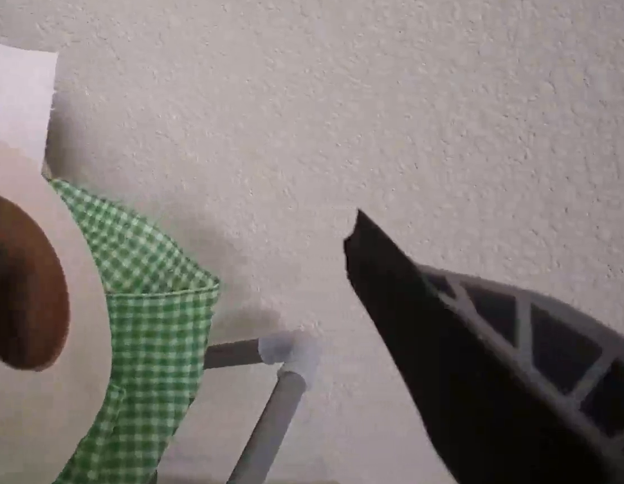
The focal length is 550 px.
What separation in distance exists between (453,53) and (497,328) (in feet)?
0.61

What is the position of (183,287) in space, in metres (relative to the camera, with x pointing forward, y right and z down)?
(0.252, -0.056, 0.022)

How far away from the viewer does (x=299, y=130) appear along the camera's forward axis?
0.28m

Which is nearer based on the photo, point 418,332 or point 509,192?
point 418,332

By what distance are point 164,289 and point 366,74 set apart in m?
0.14

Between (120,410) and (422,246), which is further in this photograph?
(422,246)

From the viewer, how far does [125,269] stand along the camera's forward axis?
9.24 inches

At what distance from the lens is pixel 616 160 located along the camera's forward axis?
250 millimetres

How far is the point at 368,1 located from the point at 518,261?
5.68 inches

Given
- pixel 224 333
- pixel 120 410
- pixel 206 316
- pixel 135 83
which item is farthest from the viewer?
pixel 224 333

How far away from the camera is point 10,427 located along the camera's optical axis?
124 millimetres

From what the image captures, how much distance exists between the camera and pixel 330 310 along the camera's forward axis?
13.33 inches

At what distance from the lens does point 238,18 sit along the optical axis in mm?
258

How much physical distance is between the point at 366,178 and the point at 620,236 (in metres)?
0.12

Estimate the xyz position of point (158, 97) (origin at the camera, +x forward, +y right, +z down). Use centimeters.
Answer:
(29.5, -8.3, -7.9)

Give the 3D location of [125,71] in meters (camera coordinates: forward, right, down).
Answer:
(0.292, -0.103, -0.095)

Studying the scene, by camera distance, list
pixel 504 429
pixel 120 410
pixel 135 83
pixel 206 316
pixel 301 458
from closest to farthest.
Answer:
1. pixel 504 429
2. pixel 120 410
3. pixel 206 316
4. pixel 135 83
5. pixel 301 458

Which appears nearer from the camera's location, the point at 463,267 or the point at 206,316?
the point at 206,316

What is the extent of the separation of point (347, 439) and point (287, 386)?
142 mm

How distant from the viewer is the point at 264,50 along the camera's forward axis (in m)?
0.26

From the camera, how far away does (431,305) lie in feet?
0.31

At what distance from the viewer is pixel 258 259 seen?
1.097ft

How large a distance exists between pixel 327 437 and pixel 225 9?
0.935 feet
